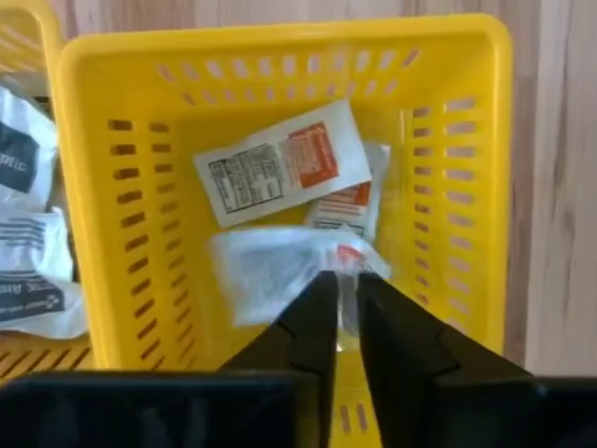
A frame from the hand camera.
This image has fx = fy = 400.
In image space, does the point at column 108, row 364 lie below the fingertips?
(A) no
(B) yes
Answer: B
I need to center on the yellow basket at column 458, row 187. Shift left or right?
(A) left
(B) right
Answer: B
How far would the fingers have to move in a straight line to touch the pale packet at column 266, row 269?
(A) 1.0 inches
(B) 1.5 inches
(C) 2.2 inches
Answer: C
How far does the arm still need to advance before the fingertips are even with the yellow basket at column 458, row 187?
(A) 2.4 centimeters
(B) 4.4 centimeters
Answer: A
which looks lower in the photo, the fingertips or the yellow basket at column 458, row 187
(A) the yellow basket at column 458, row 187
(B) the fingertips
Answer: B
